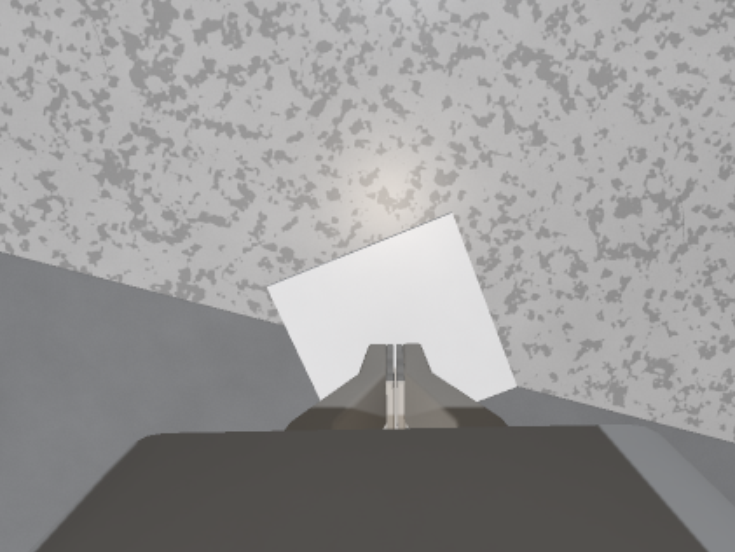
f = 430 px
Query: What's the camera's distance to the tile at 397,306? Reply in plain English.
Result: The tile at 397,306 appears at a camera distance of 181 millimeters.
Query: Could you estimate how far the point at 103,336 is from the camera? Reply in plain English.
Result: Measured from the camera, the point at 103,336 is 195 millimeters away.
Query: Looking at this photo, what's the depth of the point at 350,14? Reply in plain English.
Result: The z-distance from the camera to the point at 350,14 is 157 millimeters.
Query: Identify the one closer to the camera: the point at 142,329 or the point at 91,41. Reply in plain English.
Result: From the camera's viewpoint, the closer of the point at 142,329 and the point at 91,41 is the point at 91,41.
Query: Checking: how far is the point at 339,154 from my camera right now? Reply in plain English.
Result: Relative to the camera, the point at 339,154 sits at a depth of 170 millimeters.
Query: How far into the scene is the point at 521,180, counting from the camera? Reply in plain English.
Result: Relative to the camera, the point at 521,180 sits at a depth of 169 millimeters.
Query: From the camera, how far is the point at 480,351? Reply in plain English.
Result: Looking through the camera, the point at 480,351 is about 185 millimeters away.
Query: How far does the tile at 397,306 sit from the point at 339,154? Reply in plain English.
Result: The distance from the point at 339,154 to the tile at 397,306 is 67 millimeters.
